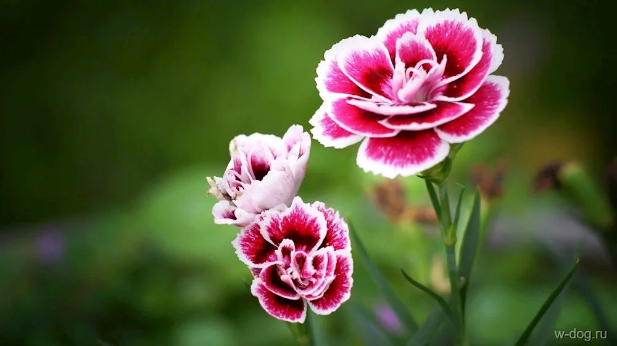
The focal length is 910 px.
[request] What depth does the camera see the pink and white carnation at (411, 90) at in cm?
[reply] 18.0 cm
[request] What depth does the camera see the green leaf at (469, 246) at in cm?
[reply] 20.4 cm
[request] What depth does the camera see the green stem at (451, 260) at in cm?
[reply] 19.2 cm
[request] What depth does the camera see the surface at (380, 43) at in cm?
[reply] 19.2 cm
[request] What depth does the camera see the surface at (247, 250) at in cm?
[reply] 18.5 cm
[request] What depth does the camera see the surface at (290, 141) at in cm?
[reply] 19.5 cm
